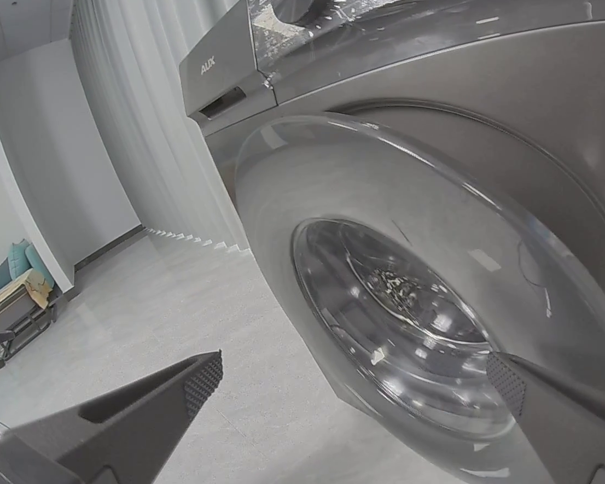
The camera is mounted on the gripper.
What's the camera's distance to the surface at (123, 88)? (Unit: mm) Just the number.
1884

Which is the far one, the surface at (275, 390) or the surface at (163, 276)?
surface at (163, 276)

Which has the larger depth value, the surface at (115, 235) or the surface at (558, 67)?
surface at (115, 235)

